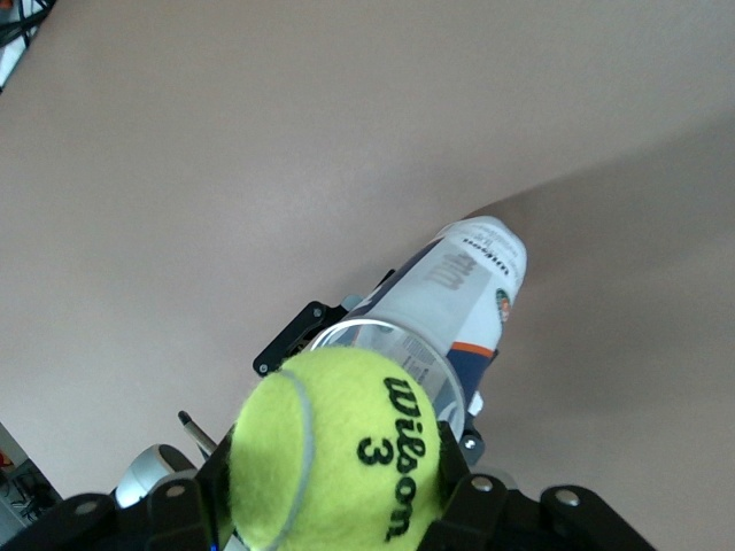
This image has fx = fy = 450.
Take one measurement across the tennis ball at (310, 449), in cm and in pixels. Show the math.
Actual size ~ 6.0 cm
Endpoints: (231, 449), (439, 449)
Size in pixels = 439 - 231 = 208 px
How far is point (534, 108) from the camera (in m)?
0.311
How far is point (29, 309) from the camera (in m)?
0.757
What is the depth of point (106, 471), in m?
0.871
